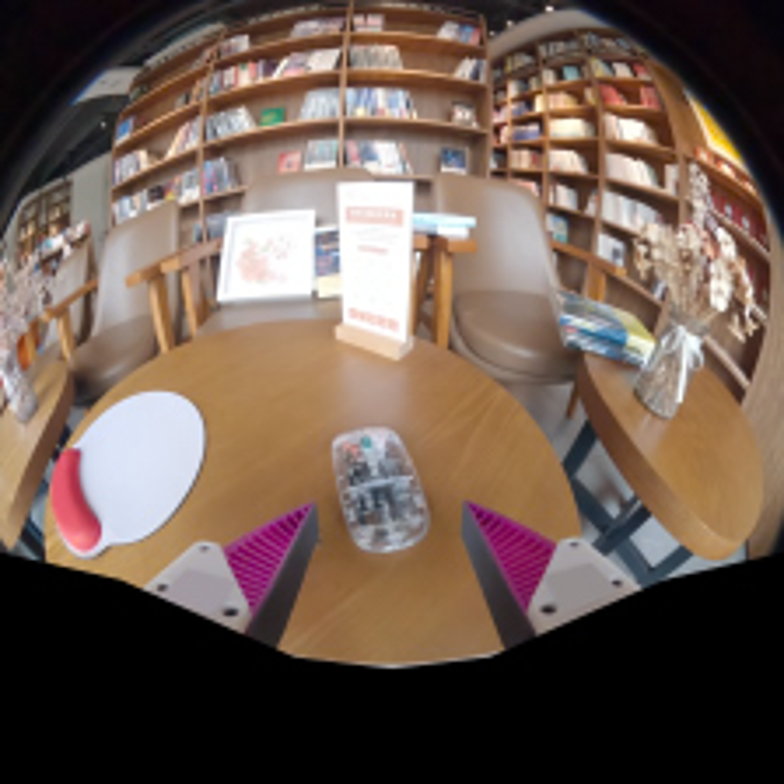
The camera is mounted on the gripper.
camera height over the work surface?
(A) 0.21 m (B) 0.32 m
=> A
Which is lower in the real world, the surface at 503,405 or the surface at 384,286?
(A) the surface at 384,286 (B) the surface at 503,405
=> B
